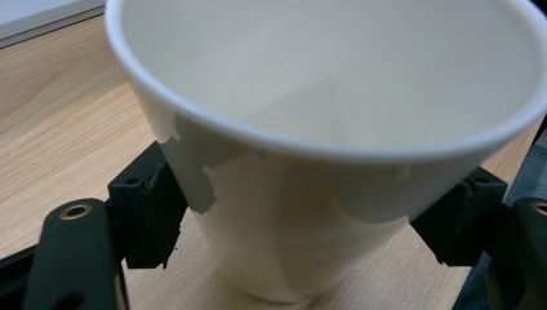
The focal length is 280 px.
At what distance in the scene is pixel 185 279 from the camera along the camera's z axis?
0.115m

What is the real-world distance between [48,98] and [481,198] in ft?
0.736

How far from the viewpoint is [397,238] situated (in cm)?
13.0

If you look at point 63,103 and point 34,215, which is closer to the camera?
point 34,215

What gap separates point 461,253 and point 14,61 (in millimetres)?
276

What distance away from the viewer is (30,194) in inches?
5.33

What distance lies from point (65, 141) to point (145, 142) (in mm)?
44

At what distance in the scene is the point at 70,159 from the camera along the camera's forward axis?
14.8 centimetres

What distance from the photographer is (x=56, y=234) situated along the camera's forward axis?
2.28 inches

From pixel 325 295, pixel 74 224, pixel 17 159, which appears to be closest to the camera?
pixel 74 224

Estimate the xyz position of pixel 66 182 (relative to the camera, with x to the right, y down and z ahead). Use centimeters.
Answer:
(-10.4, 1.4, 14.0)

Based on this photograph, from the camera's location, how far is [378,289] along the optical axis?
11.7 centimetres

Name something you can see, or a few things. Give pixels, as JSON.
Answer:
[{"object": "open white paper cup", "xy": [310, 193]}]

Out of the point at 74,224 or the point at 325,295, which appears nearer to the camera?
the point at 74,224

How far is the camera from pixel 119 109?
0.171 m

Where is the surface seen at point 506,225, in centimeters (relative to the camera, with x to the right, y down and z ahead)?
(5.6, 1.7, 6.7)

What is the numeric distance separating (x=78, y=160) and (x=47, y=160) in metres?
0.016

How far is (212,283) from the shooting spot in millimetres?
115
